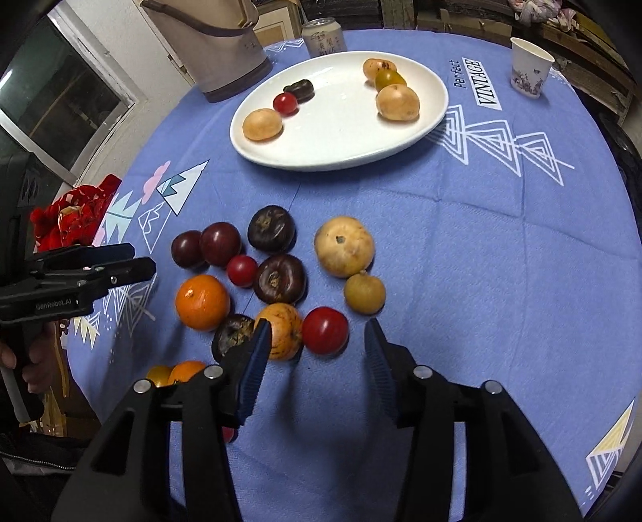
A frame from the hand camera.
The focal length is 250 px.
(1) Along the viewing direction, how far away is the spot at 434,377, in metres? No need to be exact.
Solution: Looks like 0.07 metres.
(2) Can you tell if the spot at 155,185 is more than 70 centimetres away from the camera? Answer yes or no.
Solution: no
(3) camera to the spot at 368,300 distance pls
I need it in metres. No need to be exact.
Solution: Depth: 0.16 metres.
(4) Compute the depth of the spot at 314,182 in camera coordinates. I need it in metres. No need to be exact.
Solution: 0.23 metres from the camera.
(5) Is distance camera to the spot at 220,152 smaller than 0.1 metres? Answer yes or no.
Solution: no
